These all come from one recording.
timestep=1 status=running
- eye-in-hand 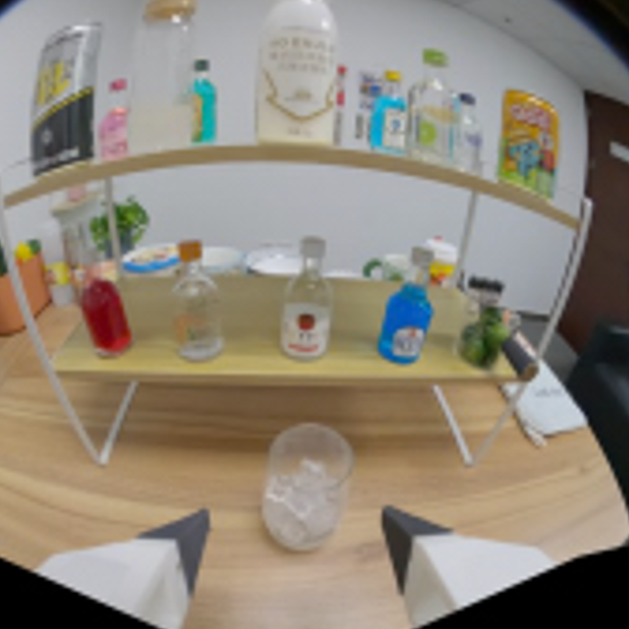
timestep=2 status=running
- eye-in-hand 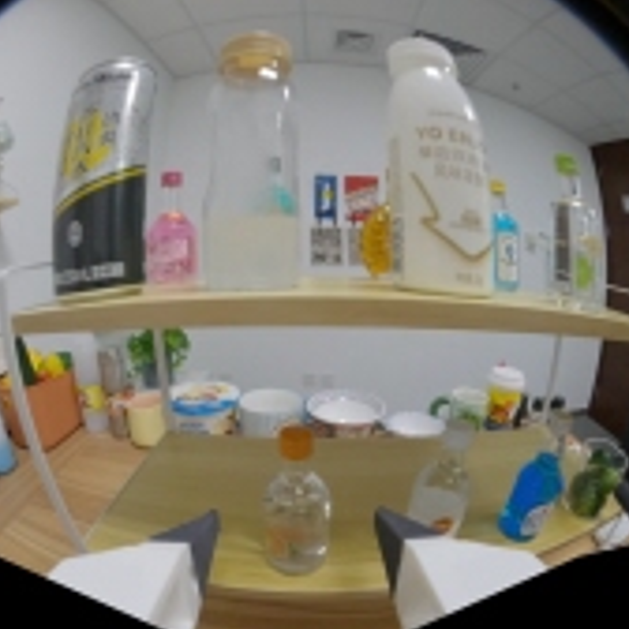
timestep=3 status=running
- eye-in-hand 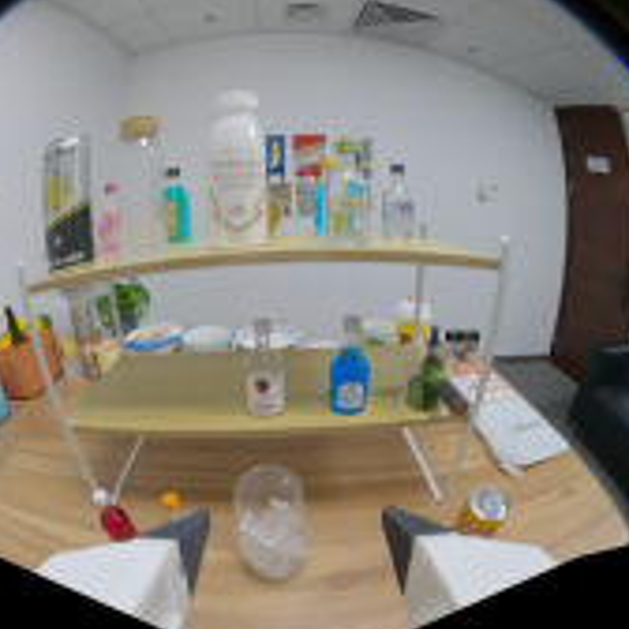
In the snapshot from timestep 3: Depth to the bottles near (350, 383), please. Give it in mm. 315 millimeters.
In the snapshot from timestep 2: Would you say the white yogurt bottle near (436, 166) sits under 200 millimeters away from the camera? Yes.
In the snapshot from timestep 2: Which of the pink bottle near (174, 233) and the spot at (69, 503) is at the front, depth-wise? The pink bottle near (174, 233).
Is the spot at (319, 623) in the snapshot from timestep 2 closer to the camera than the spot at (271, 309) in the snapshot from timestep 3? Yes.
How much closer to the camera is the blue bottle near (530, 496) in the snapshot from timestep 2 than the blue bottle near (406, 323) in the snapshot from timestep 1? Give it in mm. 99 millimeters.
